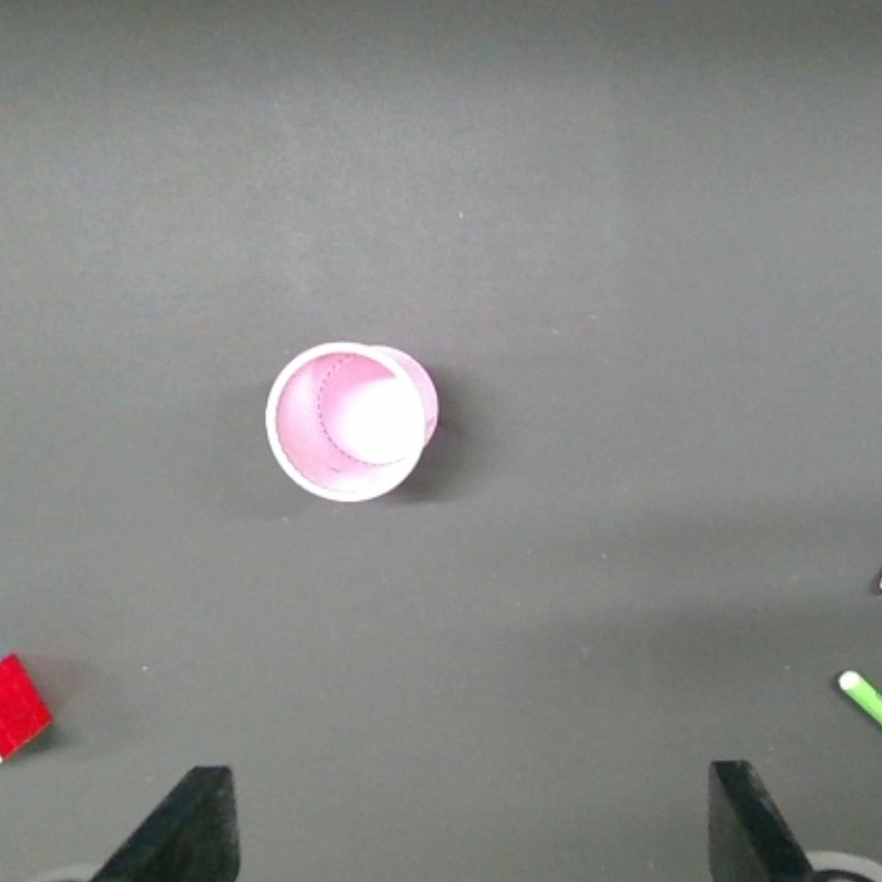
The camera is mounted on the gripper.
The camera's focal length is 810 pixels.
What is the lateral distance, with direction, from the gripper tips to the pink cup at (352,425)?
10.8 centimeters to the left, more or less.
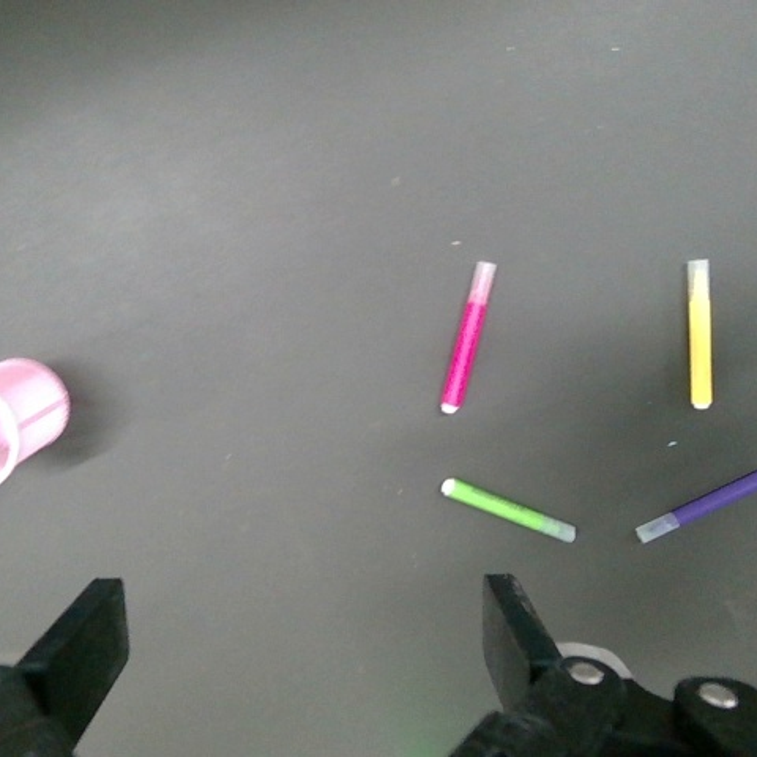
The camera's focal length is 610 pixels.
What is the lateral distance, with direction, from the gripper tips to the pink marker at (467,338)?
11.4 centimeters to the right, more or less.
